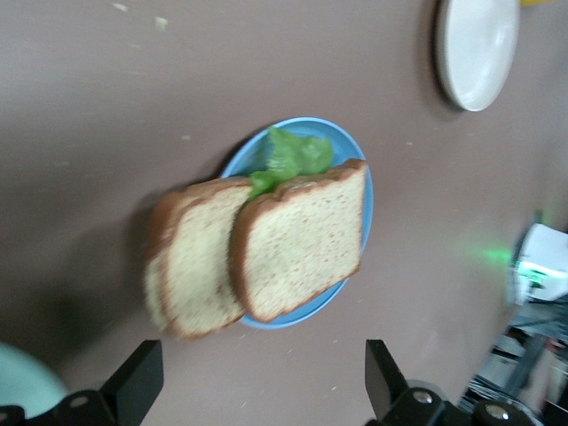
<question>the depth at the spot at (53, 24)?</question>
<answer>19.9 cm</answer>
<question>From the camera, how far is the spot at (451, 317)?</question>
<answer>66.4 cm</answer>
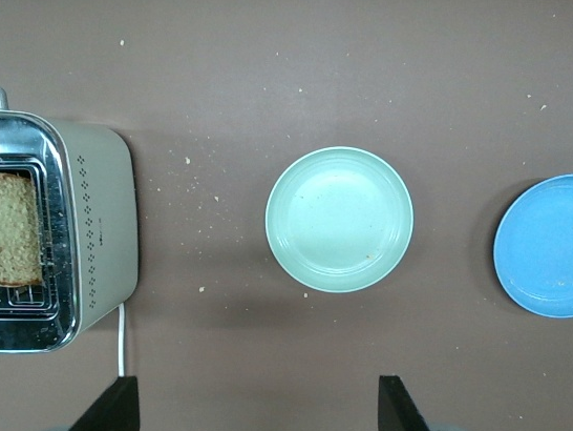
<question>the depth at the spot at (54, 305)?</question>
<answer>41.0 cm</answer>
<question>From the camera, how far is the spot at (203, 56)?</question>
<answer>55.0 cm</answer>
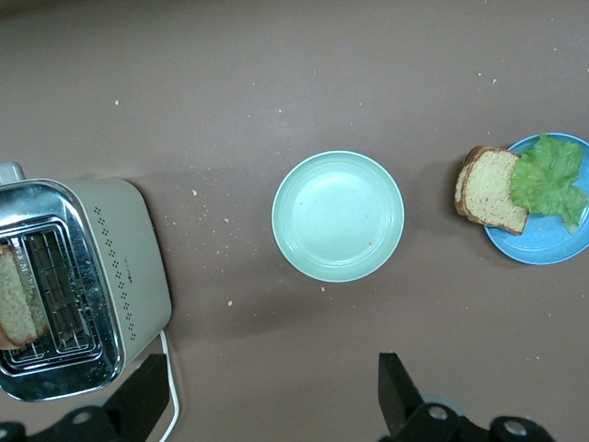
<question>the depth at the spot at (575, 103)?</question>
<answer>53.5 cm</answer>
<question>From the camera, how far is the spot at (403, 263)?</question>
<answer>56.5 cm</answer>
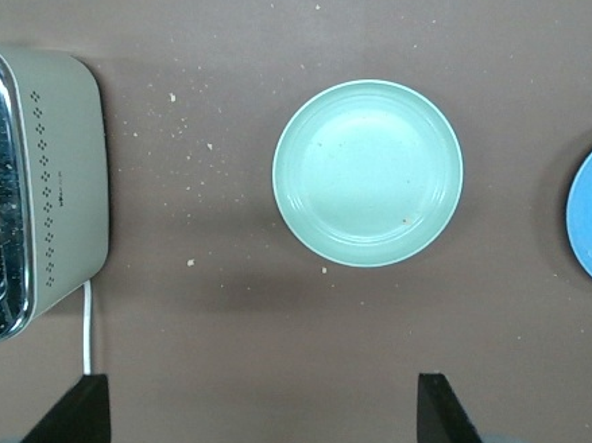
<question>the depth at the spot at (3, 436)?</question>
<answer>65.5 cm</answer>
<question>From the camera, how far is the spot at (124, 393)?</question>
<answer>63.5 cm</answer>
